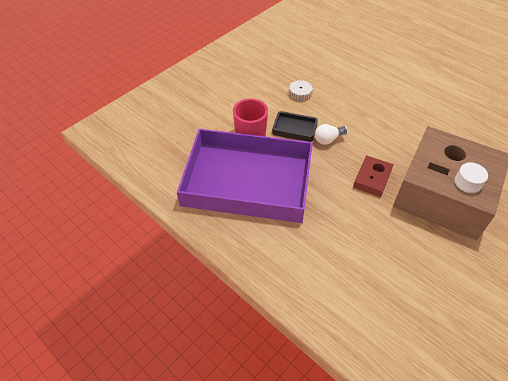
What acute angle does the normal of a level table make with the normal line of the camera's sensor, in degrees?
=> approximately 38°
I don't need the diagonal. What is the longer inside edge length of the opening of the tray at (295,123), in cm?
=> approximately 6.6 centimeters
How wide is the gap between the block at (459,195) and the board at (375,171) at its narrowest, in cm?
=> approximately 2.2 centimeters
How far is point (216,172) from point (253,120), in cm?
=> approximately 12.8 centimeters
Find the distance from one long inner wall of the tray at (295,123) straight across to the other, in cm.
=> approximately 4.2 centimeters
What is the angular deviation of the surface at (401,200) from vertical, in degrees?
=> approximately 0°
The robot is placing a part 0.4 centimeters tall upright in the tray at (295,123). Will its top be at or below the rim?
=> yes
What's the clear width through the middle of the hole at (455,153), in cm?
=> approximately 3.2 centimeters
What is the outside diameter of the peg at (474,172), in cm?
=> approximately 3.8 centimeters
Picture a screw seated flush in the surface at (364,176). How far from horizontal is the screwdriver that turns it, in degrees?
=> approximately 90°
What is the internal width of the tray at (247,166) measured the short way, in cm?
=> approximately 13.1 centimeters
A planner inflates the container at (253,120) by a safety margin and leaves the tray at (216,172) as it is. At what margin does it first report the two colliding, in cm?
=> approximately 0.6 centimeters
